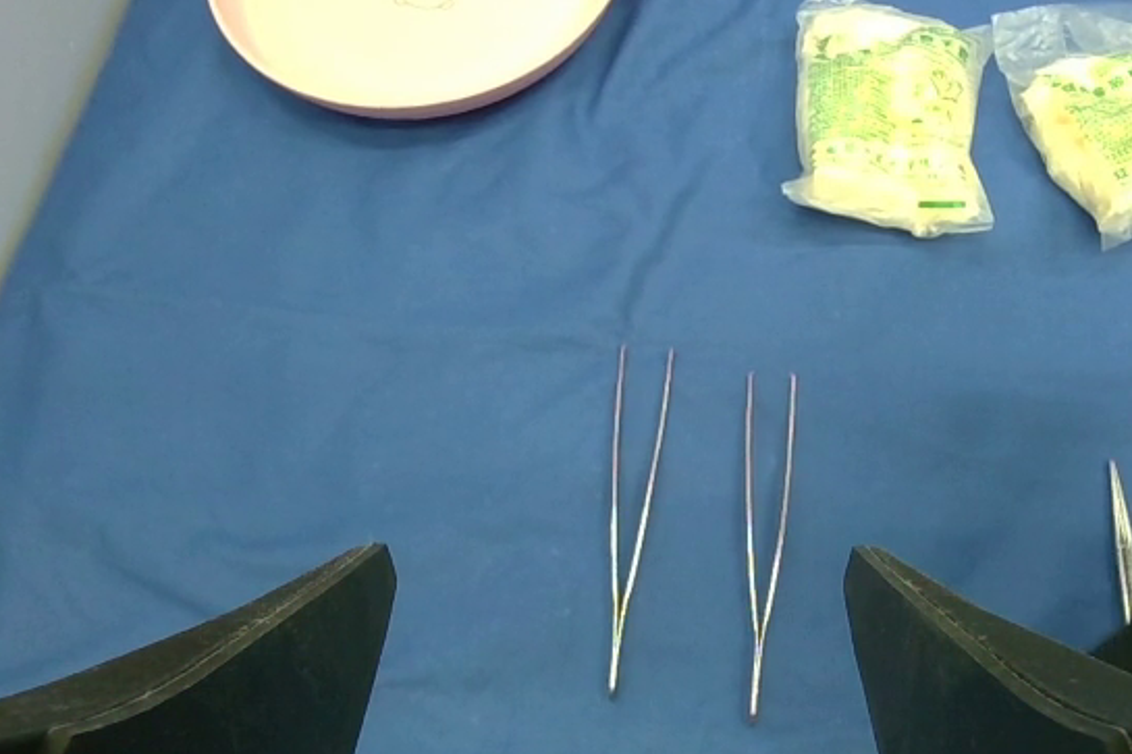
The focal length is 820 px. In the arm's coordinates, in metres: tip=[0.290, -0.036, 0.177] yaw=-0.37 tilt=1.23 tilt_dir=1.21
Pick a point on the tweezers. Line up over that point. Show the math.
Tweezers: at (620, 593)
Going straight down, the gripper lands at: (645, 668)
Gap right in the image ~ -0.010 m
Gap up in the image ~ 0.027 m
Image right, in the arm's axes = (cos(yaw), sin(yaw)) = (cos(-0.37), sin(-0.37)) = (0.932, -0.362)
Image up, in the arm's axes = (-sin(yaw), cos(yaw)) = (0.362, 0.932)
Move = gap right * image right + gap up * image up = -0.010 * (0.932, -0.362) + 0.027 * (0.362, 0.932) = (0.000, 0.029) m
New position = tip + move = (0.290, -0.036) + (0.000, 0.029) = (0.290, -0.007) m
Distance to move = sqrt(0.000**2 + 0.029**2) = 0.029 m
Lined up before the move (within 0.02 m)? 0.029 >= 0.02, so no
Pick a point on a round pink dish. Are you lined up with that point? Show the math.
Round pink dish: at (366, 36)
Going straight down, the gripper lands at: (645, 668)
Gap right in the image ~ -0.136 m
Gap up in the image ~ 0.302 m
Image right, in the arm's axes = (cos(yaw), sin(yaw)) = (cos(-0.37), sin(-0.37)) = (0.932, -0.362)
Image up, in the arm's axes = (-sin(yaw), cos(yaw)) = (0.362, 0.932)
Move = gap right * image right + gap up * image up = -0.136 * (0.932, -0.362) + 0.302 * (0.362, 0.932) = (-0.017, 0.331) m
New position = tip + move = (0.290, -0.036) + (-0.017, 0.331) = (0.273, 0.295) m
Distance to move = sqrt((-0.017)**2 + 0.331**2) = 0.331 m
Lined up (within 0.02 m)? 0.331 >= 0.02, so no
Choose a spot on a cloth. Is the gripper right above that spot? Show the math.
Cloth: at (293, 333)
Going straight down, the gripper lands at: (645, 668)
Gap right in the image ~ -0.149 m
Gap up in the image ~ 0.138 m
Image right, in the arm's axes = (cos(yaw), sin(yaw)) = (cos(-0.37), sin(-0.37)) = (0.932, -0.362)
Image up, in the arm's axes = (-sin(yaw), cos(yaw)) = (0.362, 0.932)
Move = gap right * image right + gap up * image up = -0.149 * (0.932, -0.362) + 0.138 * (0.362, 0.932) = (-0.089, 0.183) m
New position = tip + move = (0.290, -0.036) + (-0.089, 0.183) = (0.201, 0.147) m
Distance to move = sqrt((-0.089)**2 + 0.183**2) = 0.203 m
Lined up (within 0.02 m)? 0.203 >= 0.02, so no
